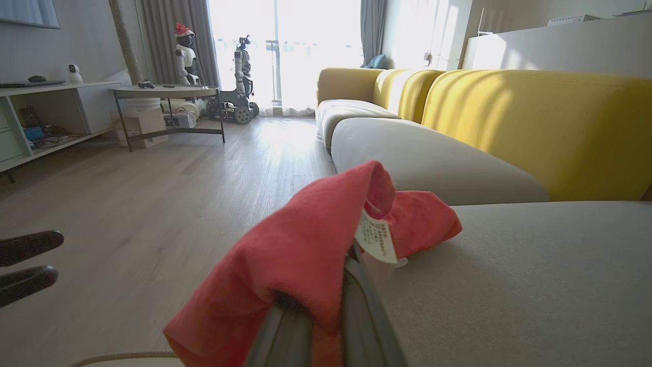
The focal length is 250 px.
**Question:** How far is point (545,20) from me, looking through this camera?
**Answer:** 1.475 metres

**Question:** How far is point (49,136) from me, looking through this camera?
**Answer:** 1.665 metres

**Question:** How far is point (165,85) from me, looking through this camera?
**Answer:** 2.347 metres

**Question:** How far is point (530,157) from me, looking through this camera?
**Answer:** 0.854 metres

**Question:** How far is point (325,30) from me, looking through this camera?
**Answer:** 3.526 metres

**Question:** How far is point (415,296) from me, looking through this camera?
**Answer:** 0.324 metres

